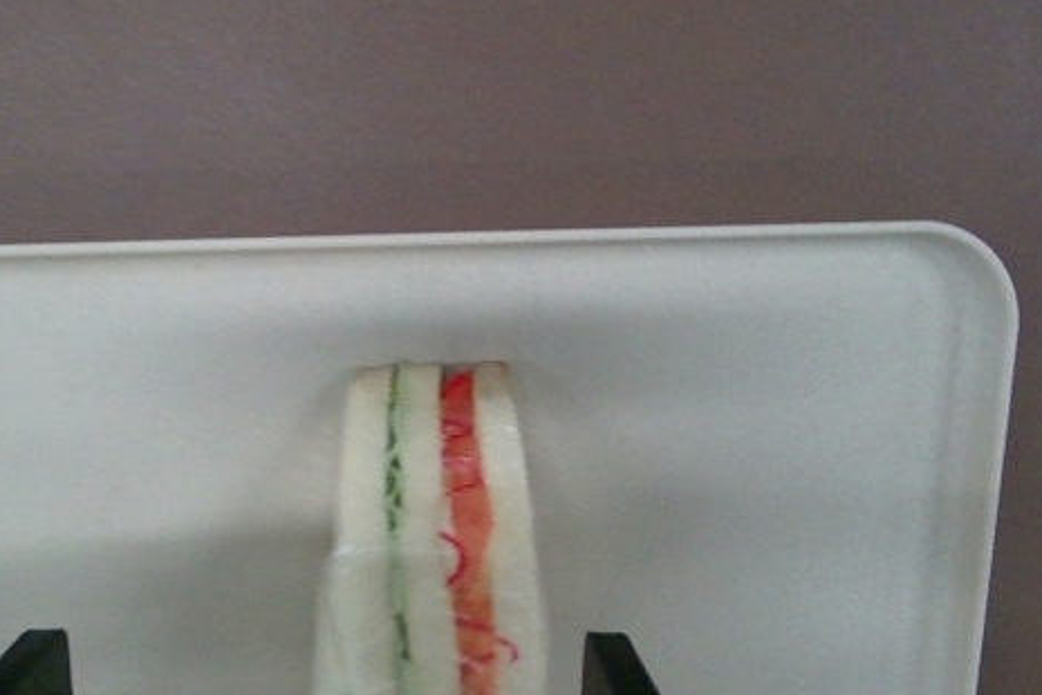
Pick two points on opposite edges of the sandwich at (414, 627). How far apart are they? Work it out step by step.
True size ≈ 6.0 cm
Edge pixels: (317, 627), (545, 627)
Size in pixels = 545 - 317 = 228 px
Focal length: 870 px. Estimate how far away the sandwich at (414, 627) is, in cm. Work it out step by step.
Distance from the camera = focal length · true size / size in pixels = 870 · 6.0 / 228 = 22.9 cm
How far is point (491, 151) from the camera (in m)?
0.256
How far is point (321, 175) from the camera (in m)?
0.254
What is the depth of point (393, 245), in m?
0.257
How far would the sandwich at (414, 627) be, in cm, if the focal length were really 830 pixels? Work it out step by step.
Distance from the camera = focal length · true size / size in pixels = 830 · 6.0 / 228 = 21.8 cm
